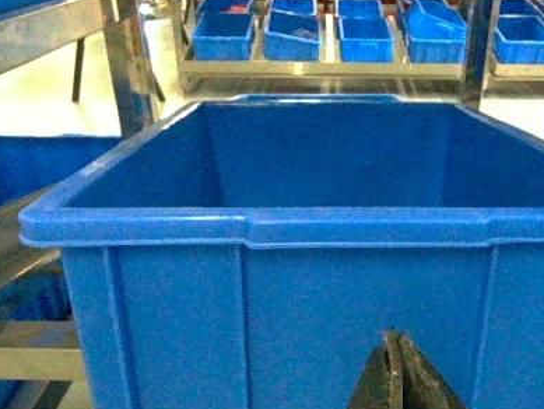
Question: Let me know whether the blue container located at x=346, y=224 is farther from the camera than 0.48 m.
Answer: no

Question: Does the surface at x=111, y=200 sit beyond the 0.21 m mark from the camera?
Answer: yes

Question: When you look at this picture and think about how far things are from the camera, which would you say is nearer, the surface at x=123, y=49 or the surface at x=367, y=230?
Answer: the surface at x=367, y=230

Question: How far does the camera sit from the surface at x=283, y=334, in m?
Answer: roughly 0.311 m

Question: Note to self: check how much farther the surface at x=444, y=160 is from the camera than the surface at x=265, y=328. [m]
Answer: roughly 0.423 m

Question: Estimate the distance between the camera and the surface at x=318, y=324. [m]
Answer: roughly 0.307 m

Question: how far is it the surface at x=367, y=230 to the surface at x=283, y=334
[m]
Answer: roughly 0.079 m

